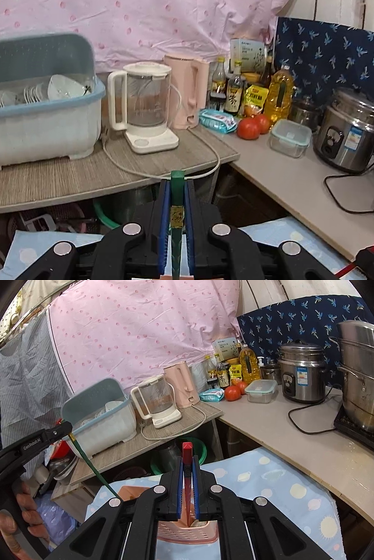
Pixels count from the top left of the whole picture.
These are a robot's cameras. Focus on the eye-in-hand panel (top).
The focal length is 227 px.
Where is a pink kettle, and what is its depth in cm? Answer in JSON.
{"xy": [187, 90], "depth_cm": 72.3}
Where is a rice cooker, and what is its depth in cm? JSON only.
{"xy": [349, 134], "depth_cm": 58.6}
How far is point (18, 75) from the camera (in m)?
0.574
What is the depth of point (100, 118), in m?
0.563
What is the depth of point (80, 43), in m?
0.553
